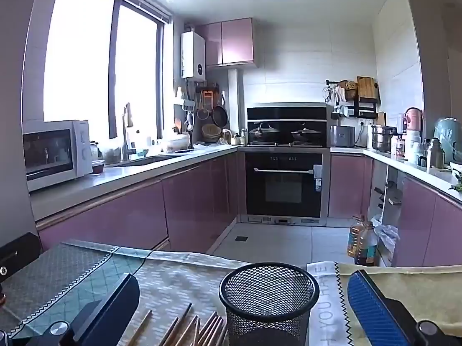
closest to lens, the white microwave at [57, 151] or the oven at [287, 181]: white microwave
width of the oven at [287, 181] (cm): 81
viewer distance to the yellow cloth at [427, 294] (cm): 29
